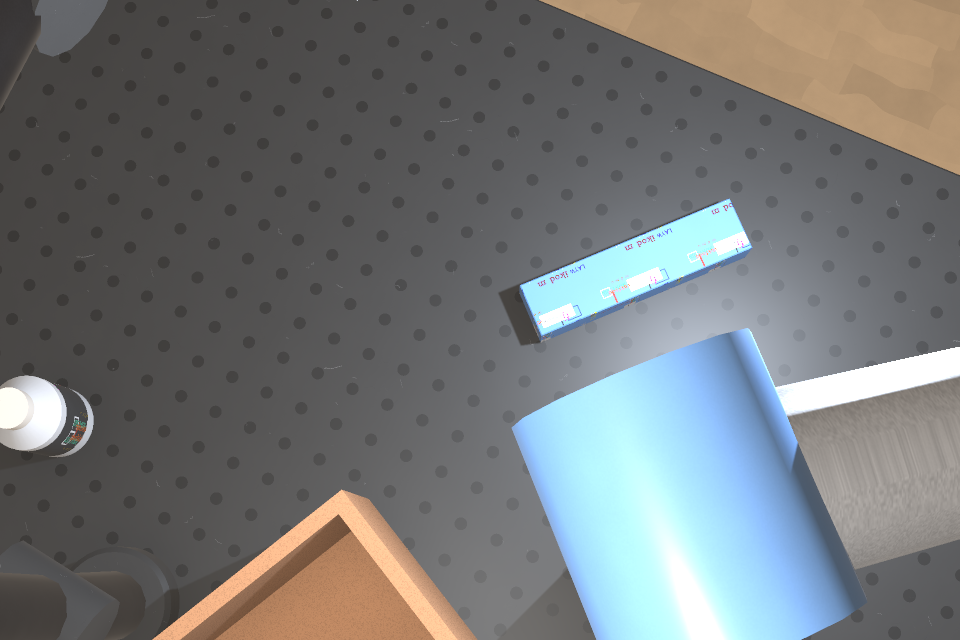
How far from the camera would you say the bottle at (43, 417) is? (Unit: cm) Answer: 102.9
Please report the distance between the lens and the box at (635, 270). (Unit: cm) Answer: 108.9
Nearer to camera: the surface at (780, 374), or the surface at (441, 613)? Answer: surface at (441, 613)
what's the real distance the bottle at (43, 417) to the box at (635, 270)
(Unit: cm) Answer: 46.0
